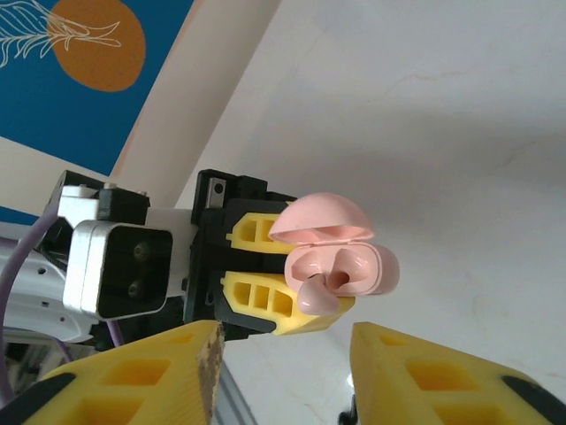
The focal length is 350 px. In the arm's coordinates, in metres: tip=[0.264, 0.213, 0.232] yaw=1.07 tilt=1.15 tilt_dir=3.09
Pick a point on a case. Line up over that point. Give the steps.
Case: pixel (349, 256)
Spot straight below the gripper: (511, 377)
Gap right in the picture ≈ -0.006 m
Gap up in the picture ≈ 0.038 m
Picture right, in the arm's axes = (cos(yaw), sin(yaw)) = (cos(1.07), sin(1.07)) = (0.480, 0.877)
Picture up, in the arm's axes = (-sin(yaw), cos(yaw)) = (-0.877, 0.480)
Move = gap right · picture right + gap up · picture up = -0.006 · (0.480, 0.877) + 0.038 · (-0.877, 0.480) = (-0.036, 0.013) m
Goal = tip + move = (0.264, 0.213) + (-0.036, 0.013) = (0.228, 0.226) m
Distance to move = √((-0.036)² + 0.013²) = 0.038 m
Lined up before moving (within 0.02 m)? 0.038 ≥ 0.02, so no
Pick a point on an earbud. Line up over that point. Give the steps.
Earbud: pixel (316, 295)
Spot straight below the gripper: (511, 377)
Gap right in the picture ≈ -0.016 m
Gap up in the picture ≈ 0.022 m
Picture right, in the arm's axes = (cos(yaw), sin(yaw)) = (cos(1.07), sin(1.07)) = (0.480, 0.877)
Picture up, in the arm's axes = (-sin(yaw), cos(yaw)) = (-0.877, 0.480)
Move = gap right · picture right + gap up · picture up = -0.016 · (0.480, 0.877) + 0.022 · (-0.877, 0.480) = (-0.027, -0.003) m
Goal = tip + move = (0.264, 0.213) + (-0.027, -0.003) = (0.237, 0.210) m
Distance to move = √((-0.027)² + (-0.003)²) = 0.027 m
Lined up before moving (within 0.02 m)? 0.027 ≥ 0.02, so no
